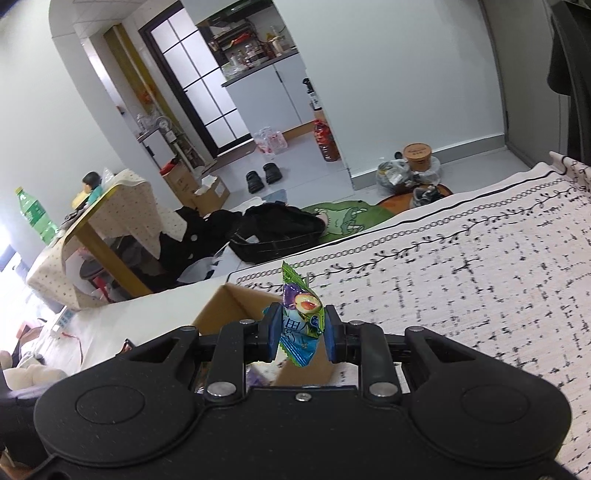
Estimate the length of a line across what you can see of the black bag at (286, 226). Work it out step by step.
Real size ≈ 39.6 cm
Edge pixels: (229, 242), (318, 218)
Apparent size = sqrt((318 - 229)^2 + (242 - 218)^2) = 92 px
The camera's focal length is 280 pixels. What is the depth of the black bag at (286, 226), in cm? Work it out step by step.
Distance = focal length * real size / apparent size = 280 * 39.6 / 92 = 120.5 cm
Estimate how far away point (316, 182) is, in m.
1.645
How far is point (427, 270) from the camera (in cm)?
34.9
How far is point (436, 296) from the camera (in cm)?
31.6
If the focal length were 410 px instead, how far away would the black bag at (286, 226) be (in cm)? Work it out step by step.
Distance = focal length * real size / apparent size = 410 * 39.6 / 92 = 176.5 cm
